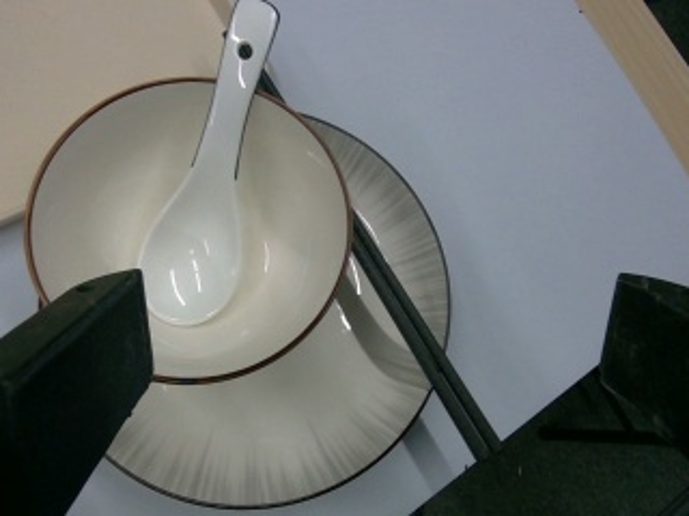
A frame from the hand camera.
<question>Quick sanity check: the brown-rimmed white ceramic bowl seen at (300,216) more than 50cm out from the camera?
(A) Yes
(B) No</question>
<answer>(B)</answer>
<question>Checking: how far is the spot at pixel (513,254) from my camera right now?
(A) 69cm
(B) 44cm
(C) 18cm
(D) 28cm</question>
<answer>(D)</answer>
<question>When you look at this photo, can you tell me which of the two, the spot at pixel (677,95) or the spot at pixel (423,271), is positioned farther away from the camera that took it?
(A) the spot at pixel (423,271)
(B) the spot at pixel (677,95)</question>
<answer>(B)</answer>
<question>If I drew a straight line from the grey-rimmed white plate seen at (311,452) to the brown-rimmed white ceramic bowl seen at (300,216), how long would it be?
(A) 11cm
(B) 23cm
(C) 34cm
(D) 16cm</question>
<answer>(A)</answer>
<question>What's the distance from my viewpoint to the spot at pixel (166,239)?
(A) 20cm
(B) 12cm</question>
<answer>(A)</answer>
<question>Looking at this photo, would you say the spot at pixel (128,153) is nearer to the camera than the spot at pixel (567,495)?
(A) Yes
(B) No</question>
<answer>(A)</answer>
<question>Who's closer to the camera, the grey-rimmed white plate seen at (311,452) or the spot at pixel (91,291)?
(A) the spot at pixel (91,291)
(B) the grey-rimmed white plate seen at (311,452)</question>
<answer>(A)</answer>
